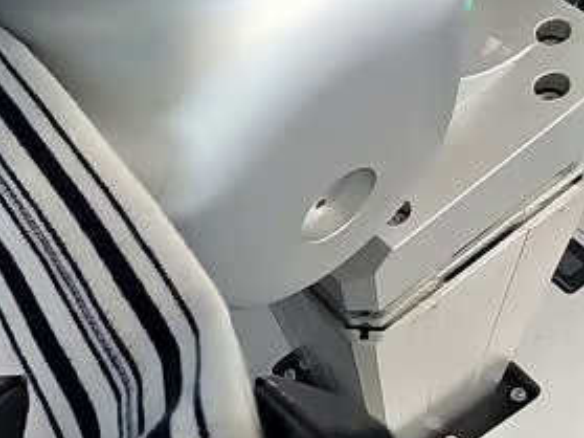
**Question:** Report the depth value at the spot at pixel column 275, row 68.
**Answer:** 0.140 meters.

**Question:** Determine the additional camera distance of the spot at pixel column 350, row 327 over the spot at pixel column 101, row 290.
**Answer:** 0.139 meters.

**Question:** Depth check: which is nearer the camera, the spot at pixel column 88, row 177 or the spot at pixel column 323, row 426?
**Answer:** The spot at pixel column 323, row 426.

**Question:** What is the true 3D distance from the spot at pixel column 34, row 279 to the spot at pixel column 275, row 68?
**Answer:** 0.065 meters.

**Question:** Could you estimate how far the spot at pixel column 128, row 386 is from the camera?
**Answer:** 0.095 meters.

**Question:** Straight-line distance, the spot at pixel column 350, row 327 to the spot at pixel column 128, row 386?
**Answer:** 0.156 meters.

